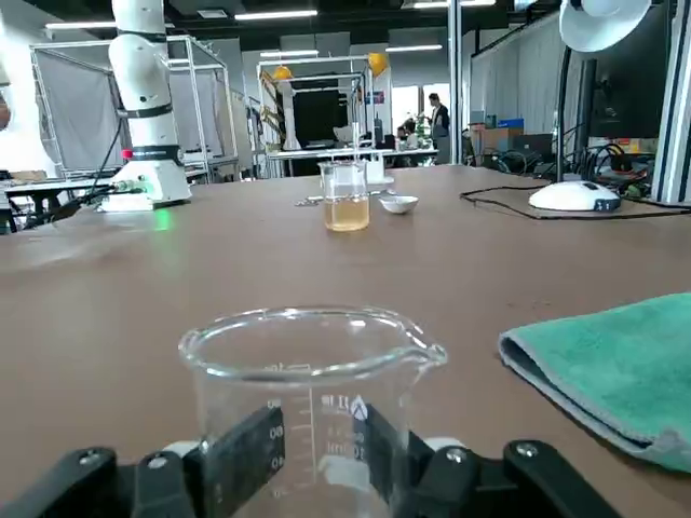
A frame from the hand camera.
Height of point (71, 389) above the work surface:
0.0 centimeters
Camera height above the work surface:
13.1 centimeters
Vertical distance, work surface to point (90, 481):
5.6 centimeters
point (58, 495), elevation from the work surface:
5.9 centimeters
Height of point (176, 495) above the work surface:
5.6 centimeters
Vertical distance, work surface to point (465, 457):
4.9 centimeters
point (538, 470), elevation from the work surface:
5.2 centimeters
